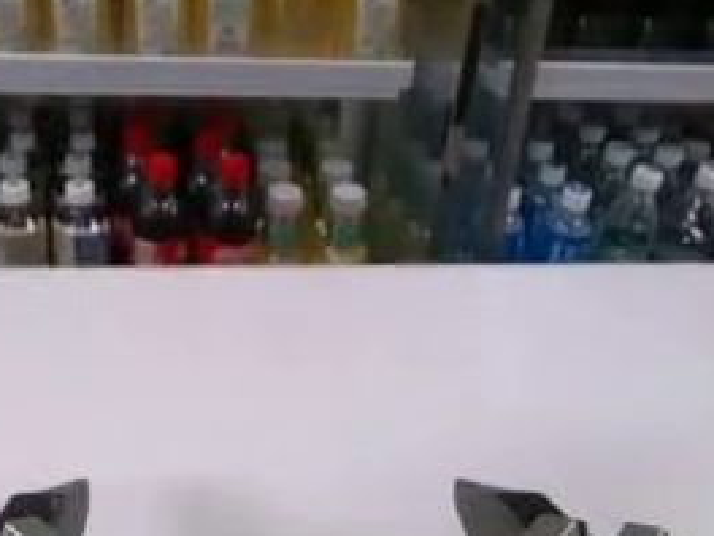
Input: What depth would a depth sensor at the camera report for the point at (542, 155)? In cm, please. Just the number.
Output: 115.8
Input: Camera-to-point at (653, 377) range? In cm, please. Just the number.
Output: 36.4
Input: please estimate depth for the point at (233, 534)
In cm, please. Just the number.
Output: 26.1
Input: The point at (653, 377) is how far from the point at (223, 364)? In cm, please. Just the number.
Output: 16.7
